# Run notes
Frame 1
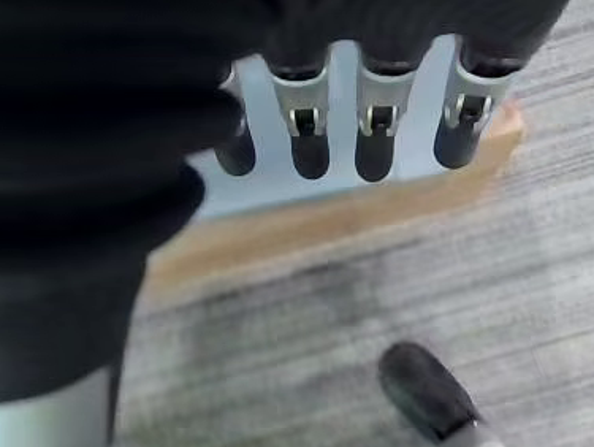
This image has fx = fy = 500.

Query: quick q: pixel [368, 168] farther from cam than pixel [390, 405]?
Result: nope
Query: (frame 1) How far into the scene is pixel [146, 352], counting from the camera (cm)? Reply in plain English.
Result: Seen from the camera, pixel [146, 352] lies at a depth of 60.7 centimeters.
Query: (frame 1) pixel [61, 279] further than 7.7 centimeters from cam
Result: yep
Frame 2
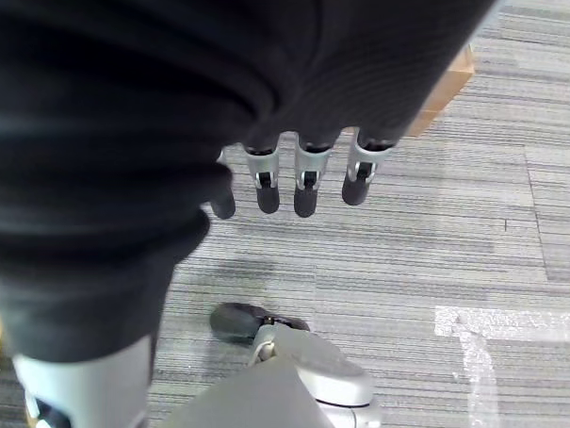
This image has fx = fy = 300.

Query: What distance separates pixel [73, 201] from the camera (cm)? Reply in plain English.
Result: Measured from the camera, pixel [73, 201] is 5.0 centimeters away.
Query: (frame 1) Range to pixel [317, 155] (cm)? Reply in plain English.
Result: Pixel [317, 155] lies at roughly 18.7 centimeters from the camera.
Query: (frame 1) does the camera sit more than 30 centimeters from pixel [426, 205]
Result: yep
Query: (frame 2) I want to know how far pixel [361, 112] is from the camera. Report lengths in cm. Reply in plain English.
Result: From the look of it, pixel [361, 112] is 9.3 centimeters from the camera.
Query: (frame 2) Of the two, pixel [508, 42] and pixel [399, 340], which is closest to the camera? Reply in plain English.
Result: Of pixel [508, 42] and pixel [399, 340], the shallower in depth is pixel [399, 340].
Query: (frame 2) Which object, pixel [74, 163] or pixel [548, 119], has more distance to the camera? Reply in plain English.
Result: Of pixel [74, 163] and pixel [548, 119], the one with the larger depth is pixel [548, 119].
